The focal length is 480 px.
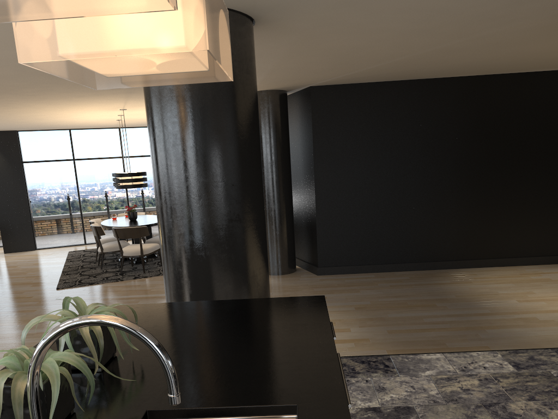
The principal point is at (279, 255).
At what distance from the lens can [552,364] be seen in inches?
133

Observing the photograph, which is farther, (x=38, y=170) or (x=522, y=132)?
(x=38, y=170)

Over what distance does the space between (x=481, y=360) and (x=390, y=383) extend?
78cm

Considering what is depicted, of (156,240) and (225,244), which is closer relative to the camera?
(225,244)

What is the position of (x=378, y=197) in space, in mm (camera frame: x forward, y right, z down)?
(7028, 1453, -853)

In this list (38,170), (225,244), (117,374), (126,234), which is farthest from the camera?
(38,170)

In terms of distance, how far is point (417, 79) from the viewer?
6.69 m

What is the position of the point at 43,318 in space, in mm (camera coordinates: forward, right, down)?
(1627, -795, 214)

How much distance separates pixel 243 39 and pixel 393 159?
4051 millimetres

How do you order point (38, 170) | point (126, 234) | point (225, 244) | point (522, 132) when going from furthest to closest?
point (38, 170) → point (126, 234) → point (522, 132) → point (225, 244)

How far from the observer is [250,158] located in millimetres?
3475

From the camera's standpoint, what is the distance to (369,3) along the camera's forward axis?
10.7ft

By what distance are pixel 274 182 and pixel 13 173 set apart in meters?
7.05

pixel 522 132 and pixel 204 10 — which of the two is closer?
pixel 204 10

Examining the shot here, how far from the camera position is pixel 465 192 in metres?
6.97

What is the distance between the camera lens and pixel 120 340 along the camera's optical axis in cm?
190

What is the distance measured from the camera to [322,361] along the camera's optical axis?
1600mm

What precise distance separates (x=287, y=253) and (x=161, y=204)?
424cm

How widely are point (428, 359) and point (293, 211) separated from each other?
470 cm

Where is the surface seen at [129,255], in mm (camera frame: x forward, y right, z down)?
(8037, -2490, -10)

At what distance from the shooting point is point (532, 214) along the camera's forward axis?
700 centimetres

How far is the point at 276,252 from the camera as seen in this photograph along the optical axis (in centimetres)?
736

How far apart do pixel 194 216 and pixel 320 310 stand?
1454mm
